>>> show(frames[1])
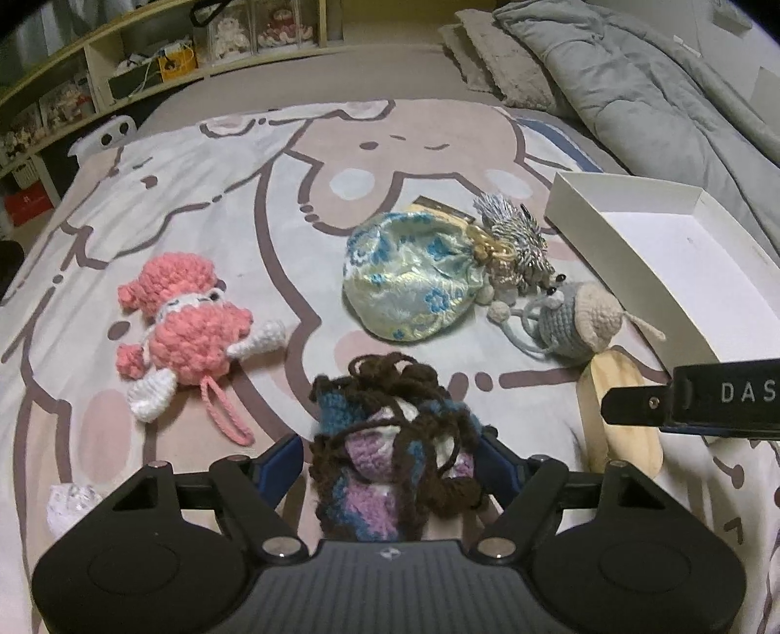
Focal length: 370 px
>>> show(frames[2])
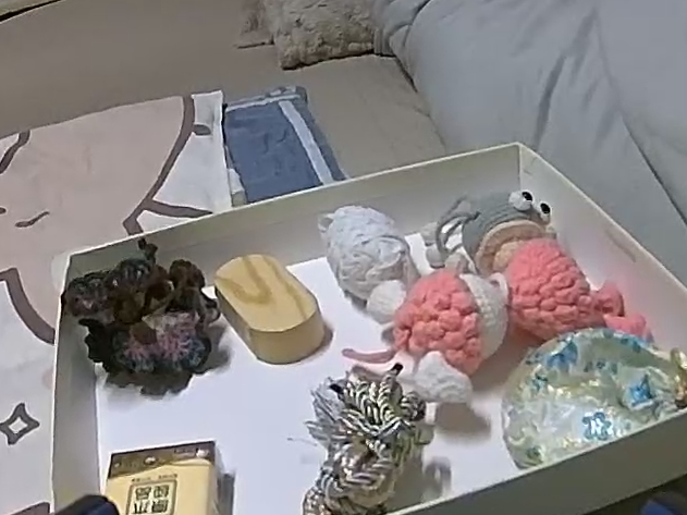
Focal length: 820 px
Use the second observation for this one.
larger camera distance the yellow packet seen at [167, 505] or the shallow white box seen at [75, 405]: the shallow white box
